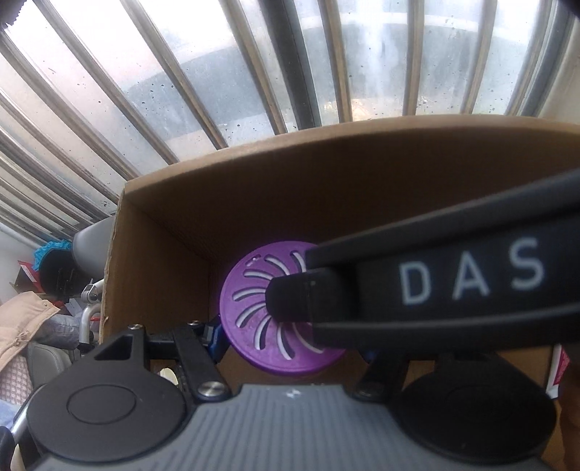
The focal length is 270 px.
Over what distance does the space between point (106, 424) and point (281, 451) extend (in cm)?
3.9

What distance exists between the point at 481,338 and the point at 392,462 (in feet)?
0.096

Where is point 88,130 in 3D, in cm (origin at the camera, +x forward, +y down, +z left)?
(42.5, -24.3, 44.7)

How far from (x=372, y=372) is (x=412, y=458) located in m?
0.033

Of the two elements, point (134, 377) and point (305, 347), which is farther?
point (305, 347)

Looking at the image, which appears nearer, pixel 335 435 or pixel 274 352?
pixel 335 435

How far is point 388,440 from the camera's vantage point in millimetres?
42

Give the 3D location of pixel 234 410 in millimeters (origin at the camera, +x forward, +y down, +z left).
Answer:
(52, 39, 14)

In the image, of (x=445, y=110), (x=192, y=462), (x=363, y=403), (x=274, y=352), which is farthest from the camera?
(x=445, y=110)

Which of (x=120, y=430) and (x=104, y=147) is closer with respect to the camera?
(x=120, y=430)

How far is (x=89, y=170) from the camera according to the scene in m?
0.522

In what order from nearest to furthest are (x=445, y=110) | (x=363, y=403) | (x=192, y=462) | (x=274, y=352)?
(x=192, y=462), (x=363, y=403), (x=274, y=352), (x=445, y=110)

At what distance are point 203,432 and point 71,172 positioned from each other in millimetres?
743

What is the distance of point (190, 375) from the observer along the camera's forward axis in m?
0.064

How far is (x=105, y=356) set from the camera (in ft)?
0.229

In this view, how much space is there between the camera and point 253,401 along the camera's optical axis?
0.056 m

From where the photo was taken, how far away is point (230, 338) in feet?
0.356

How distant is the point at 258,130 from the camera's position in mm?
533

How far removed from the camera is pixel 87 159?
1.612 ft

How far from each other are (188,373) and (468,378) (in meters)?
0.077

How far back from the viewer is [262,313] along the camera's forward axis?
4.59 inches

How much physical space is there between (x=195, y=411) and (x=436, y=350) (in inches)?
2.10

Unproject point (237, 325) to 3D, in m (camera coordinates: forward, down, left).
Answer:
(0.113, 0.037, 0.024)
